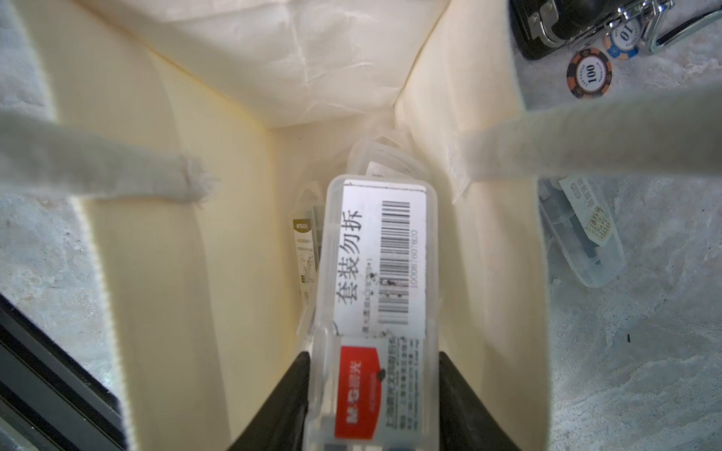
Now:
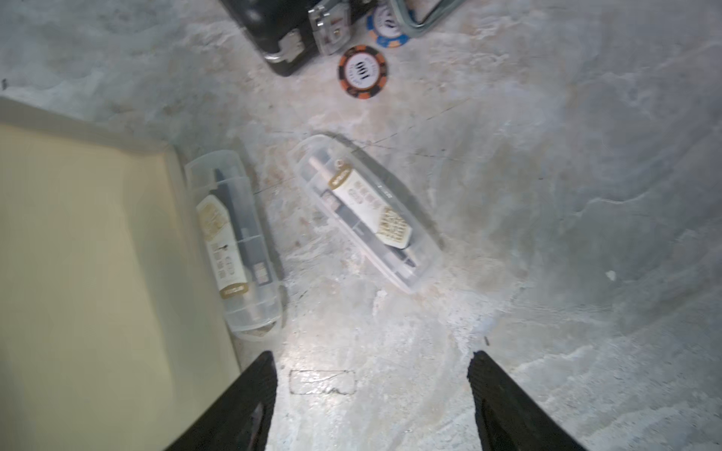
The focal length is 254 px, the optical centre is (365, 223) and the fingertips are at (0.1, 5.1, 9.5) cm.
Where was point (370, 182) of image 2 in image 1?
[588, 181]
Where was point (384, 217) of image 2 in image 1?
[595, 215]
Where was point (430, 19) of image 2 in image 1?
[666, 42]
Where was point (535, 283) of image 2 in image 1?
[676, 297]
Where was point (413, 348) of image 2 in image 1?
[570, 334]
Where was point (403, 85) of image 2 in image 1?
[619, 97]
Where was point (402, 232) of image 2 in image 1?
[605, 232]
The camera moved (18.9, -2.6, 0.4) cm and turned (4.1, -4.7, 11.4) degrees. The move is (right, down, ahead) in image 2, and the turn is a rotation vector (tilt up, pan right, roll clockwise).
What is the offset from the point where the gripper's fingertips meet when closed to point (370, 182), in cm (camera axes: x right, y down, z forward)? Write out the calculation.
Match in image 1: (588, 181)
Lens distortion: small
Corrected for the turn = (588, 181) rotated by (-4.1, 4.7, -11.4) degrees = (611, 149)
Shift in x = 611 - 370 = 241 px
Pixels from centre = 611 - 365 = 246 px
Depth = (focal length * move right - pixels from centre * move ahead) / shift = (254 * 18.9 - 246 * 0.4) / 241 = (4800.6 - 98.4) / 241 = 4702.2 / 241 = 19.5 cm
Right of the camera = (x - centre x) * depth / focal length = (370 - 365) * 19.5 / 254 = 0.4 cm
Down from the camera = (y - centre y) * depth / focal length = (182 - 223) * 19.5 / 254 = -3.1 cm
From the fingertips = (right, down, depth) - fingertips = (0.4, -3.1, 19.5) - (0.1, 5.1, 9.5) = (0.3, -8.2, 10.0) cm
Between the fingers? no
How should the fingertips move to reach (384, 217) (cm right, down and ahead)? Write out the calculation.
Match in image 1: (595, 215)
Lens distortion: small
Corrected for the turn = (595, 215) rotated by (-4.1, 4.7, -11.4) degrees = (629, 182)
Shift in x = 629 - 384 = 245 px
Pixels from centre = 629 - 365 = 264 px
Depth = (focal length * move right - pixels from centre * move ahead) / shift = (254 * 18.9 - 264 * 0.4) / 245 = (4800.6 - 105.6) / 245 = 4695 / 245 = 19.2 cm
Right of the camera = (x - centre x) * depth / focal length = (384 - 365) * 19.2 / 254 = 1.4 cm
Down from the camera = (y - centre y) * depth / focal length = (217 - 223) * 19.2 / 254 = -0.5 cm
From the fingertips = (right, down, depth) - fingertips = (1.4, -0.5, 19.2) - (0.1, 5.1, 9.5) = (1.3, -5.6, 9.7) cm
Between the fingers? no
